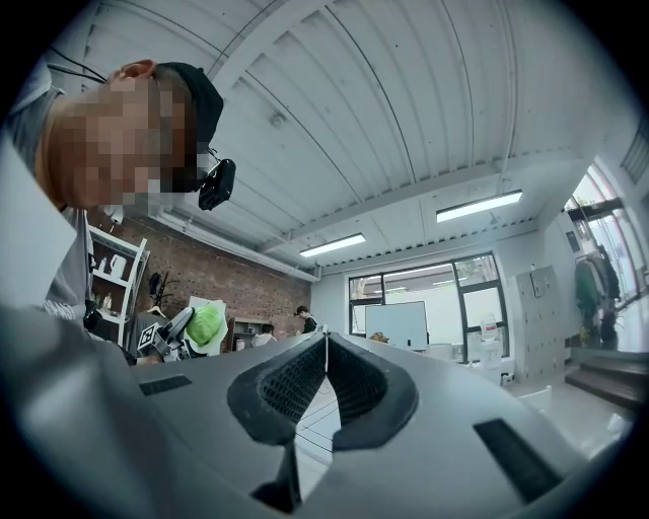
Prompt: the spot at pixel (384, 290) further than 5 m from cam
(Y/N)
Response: N

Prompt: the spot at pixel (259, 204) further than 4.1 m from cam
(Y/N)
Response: N

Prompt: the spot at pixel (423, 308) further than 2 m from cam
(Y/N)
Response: Y

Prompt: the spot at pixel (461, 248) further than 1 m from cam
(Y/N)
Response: Y

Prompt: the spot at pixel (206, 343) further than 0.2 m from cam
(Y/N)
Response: Y

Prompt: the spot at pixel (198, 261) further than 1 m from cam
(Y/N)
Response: Y

